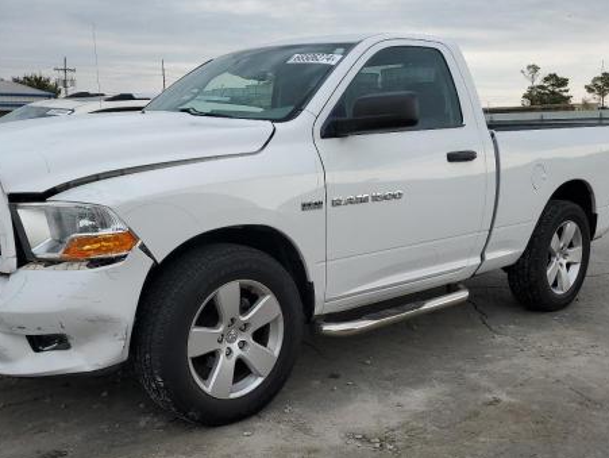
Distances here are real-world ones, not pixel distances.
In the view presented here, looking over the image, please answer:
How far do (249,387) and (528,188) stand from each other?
2.52m

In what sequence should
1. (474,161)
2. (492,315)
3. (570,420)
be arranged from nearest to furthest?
(570,420), (474,161), (492,315)

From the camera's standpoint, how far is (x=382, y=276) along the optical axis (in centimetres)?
410

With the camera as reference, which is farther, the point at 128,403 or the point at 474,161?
the point at 474,161

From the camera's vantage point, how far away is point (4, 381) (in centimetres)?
400

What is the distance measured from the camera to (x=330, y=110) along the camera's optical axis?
381cm

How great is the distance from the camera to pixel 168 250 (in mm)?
3104

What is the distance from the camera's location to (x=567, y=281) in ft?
18.4

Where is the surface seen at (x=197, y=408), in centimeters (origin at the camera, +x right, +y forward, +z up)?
(-49, 328, -82)

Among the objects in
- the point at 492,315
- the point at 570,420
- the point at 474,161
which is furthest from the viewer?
the point at 492,315

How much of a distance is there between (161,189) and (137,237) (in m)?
0.23

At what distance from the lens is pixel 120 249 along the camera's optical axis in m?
2.95

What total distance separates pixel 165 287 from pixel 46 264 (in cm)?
51

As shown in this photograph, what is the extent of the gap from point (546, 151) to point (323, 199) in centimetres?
216

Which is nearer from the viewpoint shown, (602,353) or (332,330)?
(332,330)

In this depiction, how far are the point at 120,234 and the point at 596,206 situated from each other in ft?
13.4

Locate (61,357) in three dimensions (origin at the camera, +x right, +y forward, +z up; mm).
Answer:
(-1031, 3016, -544)

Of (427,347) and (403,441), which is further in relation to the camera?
(427,347)

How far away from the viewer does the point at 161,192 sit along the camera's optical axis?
10.1 ft

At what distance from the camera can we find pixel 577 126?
5.60m

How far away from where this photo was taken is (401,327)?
5.15m

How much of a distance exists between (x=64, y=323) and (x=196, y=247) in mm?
698

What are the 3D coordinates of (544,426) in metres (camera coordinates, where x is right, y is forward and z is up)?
(1.17, 3.57, -0.96)
